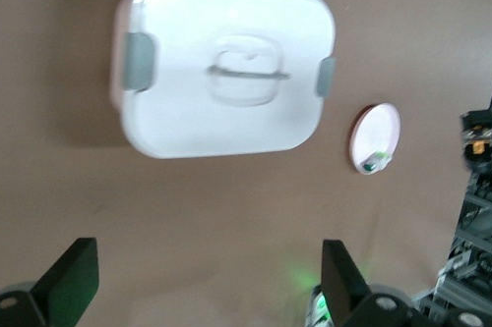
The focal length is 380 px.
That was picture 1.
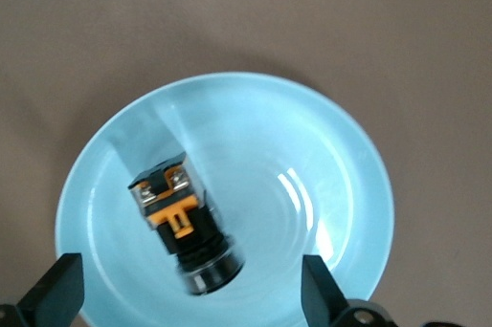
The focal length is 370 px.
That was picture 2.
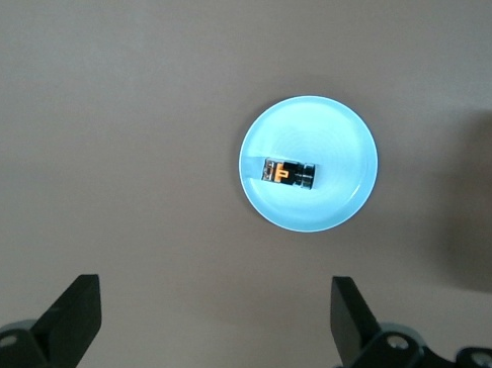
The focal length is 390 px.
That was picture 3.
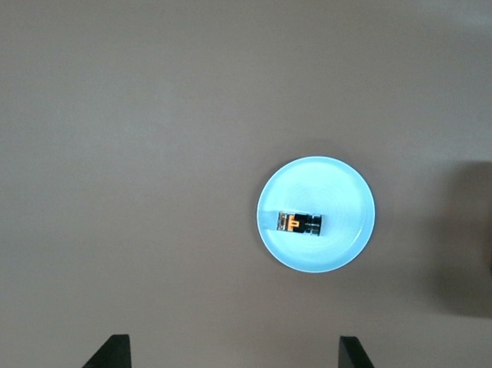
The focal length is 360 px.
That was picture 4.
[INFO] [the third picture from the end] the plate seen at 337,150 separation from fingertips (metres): 0.106
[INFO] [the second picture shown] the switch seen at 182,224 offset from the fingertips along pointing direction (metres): 0.018
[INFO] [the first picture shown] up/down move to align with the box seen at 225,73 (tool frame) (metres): up by 0.089
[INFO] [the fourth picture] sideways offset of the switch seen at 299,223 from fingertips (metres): right by 0.076
